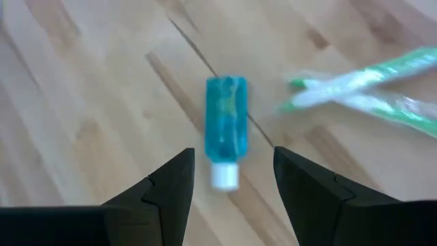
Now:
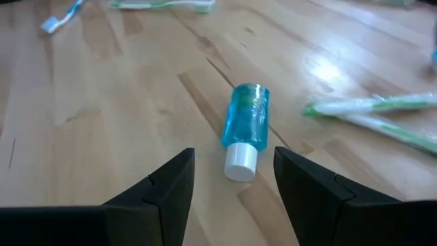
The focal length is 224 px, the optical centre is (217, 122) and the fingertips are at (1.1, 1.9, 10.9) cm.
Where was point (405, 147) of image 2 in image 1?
[399, 127]
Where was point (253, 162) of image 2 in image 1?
[235, 179]
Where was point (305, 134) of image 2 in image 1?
[287, 123]
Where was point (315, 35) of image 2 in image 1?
out of view
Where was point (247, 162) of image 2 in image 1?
[229, 181]
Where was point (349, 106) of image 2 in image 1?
[335, 89]
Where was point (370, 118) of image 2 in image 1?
[362, 97]
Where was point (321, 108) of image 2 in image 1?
[301, 102]
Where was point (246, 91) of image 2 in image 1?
[219, 93]
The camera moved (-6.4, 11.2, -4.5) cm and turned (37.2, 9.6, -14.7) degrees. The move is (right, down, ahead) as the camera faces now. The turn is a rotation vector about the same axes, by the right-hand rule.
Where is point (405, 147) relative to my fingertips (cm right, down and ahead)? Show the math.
Same point in image 1: (399, 127)
Lens distortion: small
Without the rotation = (399, 127) rotated by (-37.2, -9.6, 14.7) degrees = (362, 344)
Shift in y = 344 - 147 = 197 px
Pixels from centre = 344 - 122 = 222 px
Depth = (focal length * move down - pixels from centre * move ahead) / shift = (224 * 11.2 - 222 * (-4.5)) / 197 = (2508.8 - (-999)) / 197 = 3507.8 / 197 = 17.8 cm
Right of the camera ≈ 15.3 cm
Down from the camera ≈ 2.0 cm
Offset = (right, down, depth) - fingertips = (15.3, 2.0, 17.8) - (1.1, 1.9, 10.9) = (14.2, 0.1, 6.9) cm
Between the fingers? no
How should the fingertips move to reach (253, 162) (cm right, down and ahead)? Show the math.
Same point in image 1: (235, 179)
Lens distortion: small
Without the rotation = (235, 179) rotated by (-37.2, -9.6, 14.7) degrees = (145, 402)
Shift in y = 402 - 162 = 240 px
Pixels from centre = 402 - 122 = 280 px
Depth = (focal length * move down - pixels from centre * move ahead) / shift = (224 * 11.2 - 280 * (-4.5)) / 240 = (2508.8 - (-1260)) / 240 = 3768.8 / 240 = 15.7 cm
Right of the camera = (x - centre x) * depth / focal length = (253 - 217) * 15.7 / 224 = 2.5 cm
Down from the camera = (y - centre y) * depth / focal length = (162 - 122) * 15.7 / 224 = 2.8 cm
Offset = (right, down, depth) - fingertips = (2.5, 2.8, 15.7) - (1.1, 1.9, 10.9) = (1.4, 0.9, 4.8) cm
Between the fingers? no
